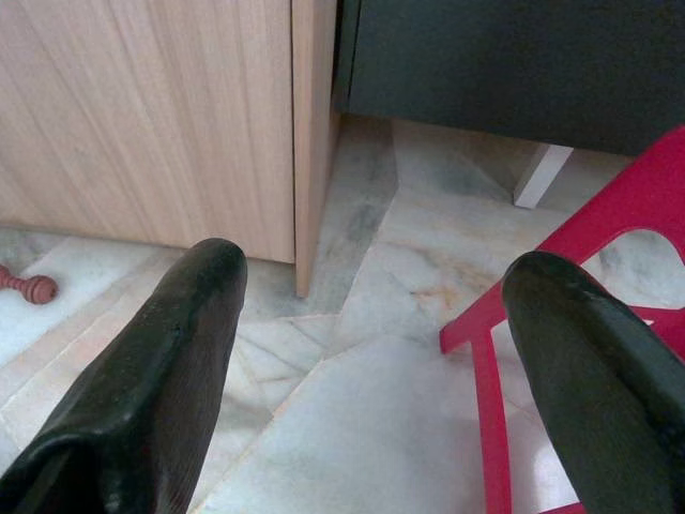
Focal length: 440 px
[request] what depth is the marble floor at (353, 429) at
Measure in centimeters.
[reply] 56.7 centimeters
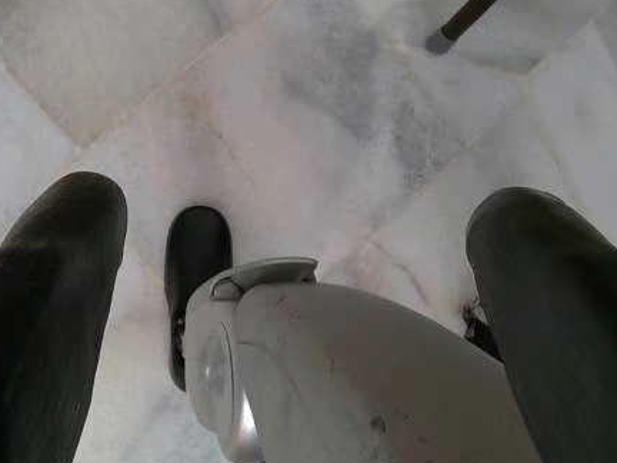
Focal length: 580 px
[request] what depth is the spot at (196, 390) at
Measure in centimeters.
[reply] 36.1 centimeters
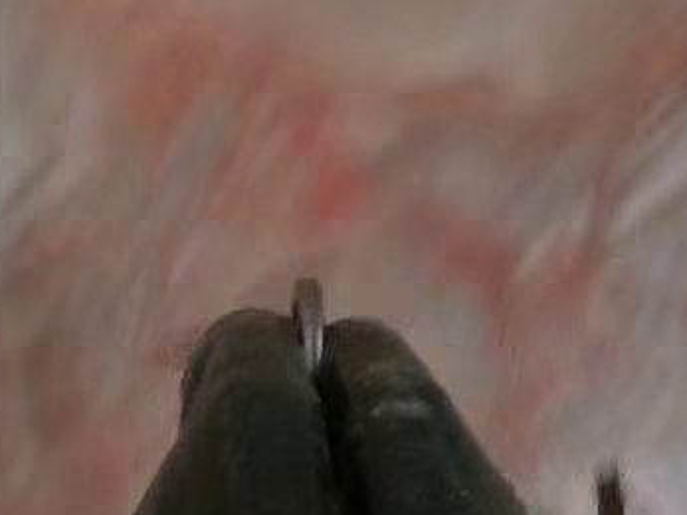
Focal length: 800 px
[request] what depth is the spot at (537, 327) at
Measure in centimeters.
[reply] 38.8 centimeters
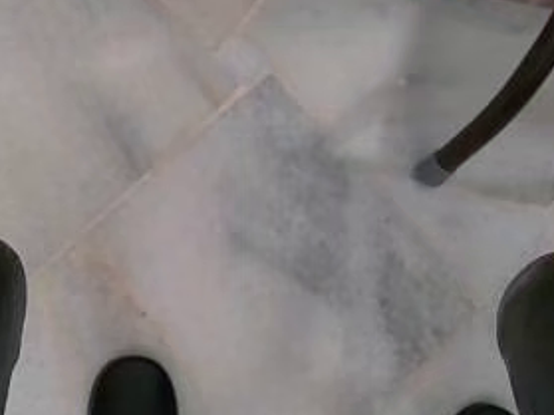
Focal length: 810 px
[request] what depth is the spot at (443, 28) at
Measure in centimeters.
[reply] 71.5 centimeters
